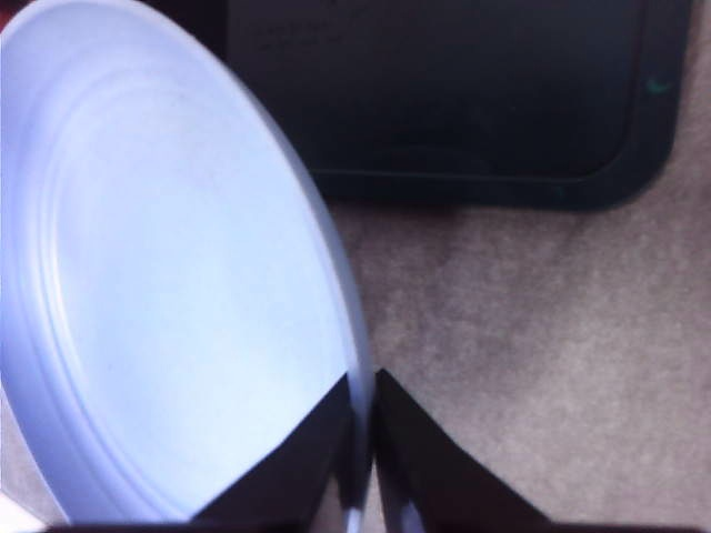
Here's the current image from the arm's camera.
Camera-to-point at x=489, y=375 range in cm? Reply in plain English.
Looks like 18.8 cm.

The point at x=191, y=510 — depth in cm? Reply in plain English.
The point at x=191, y=510 sits about 18.0 cm away.

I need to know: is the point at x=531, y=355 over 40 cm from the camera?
No.

